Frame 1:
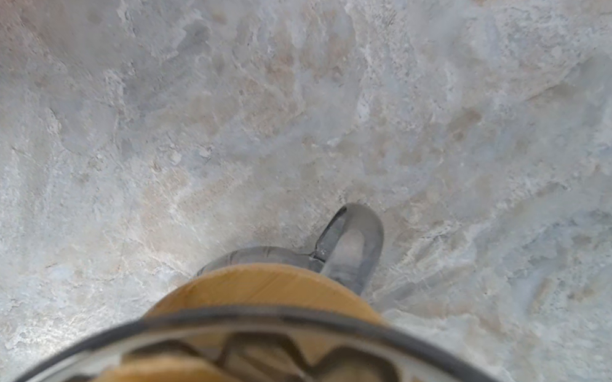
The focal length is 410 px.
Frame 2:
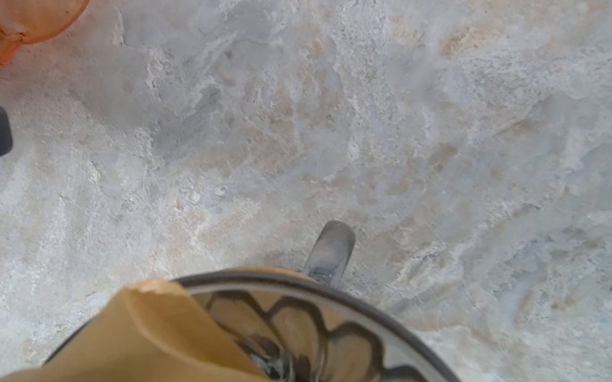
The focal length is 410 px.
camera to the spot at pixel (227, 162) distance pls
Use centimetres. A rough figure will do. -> 26
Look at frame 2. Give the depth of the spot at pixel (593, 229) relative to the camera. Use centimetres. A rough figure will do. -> 25
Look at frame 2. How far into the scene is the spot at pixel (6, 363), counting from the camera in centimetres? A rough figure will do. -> 25
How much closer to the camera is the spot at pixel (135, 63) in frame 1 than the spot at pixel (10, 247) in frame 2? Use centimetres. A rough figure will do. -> 3
